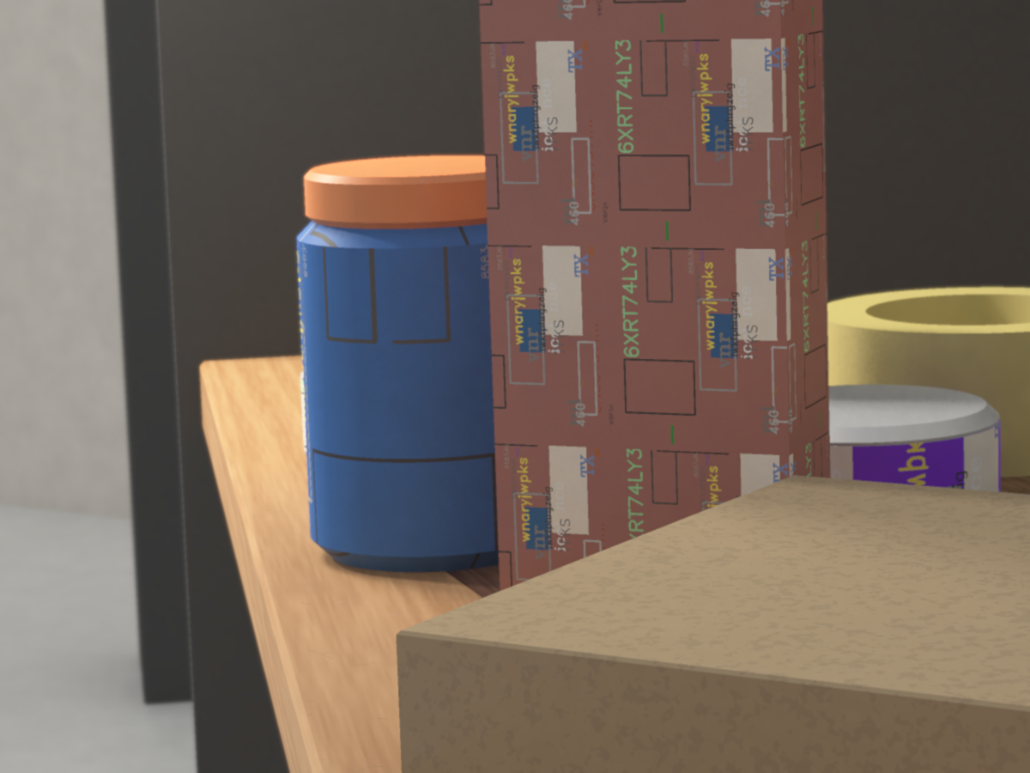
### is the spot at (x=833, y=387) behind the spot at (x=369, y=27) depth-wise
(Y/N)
N.

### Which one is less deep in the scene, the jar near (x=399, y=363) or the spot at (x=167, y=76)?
The jar near (x=399, y=363).

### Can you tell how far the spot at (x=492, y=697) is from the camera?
0.635 metres.

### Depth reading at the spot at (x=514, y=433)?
0.830 metres.

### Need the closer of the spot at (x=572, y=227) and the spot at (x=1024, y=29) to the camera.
The spot at (x=572, y=227).

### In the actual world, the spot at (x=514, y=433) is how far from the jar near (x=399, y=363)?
0.072 metres.

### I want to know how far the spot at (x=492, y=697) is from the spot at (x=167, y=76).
0.711 metres.

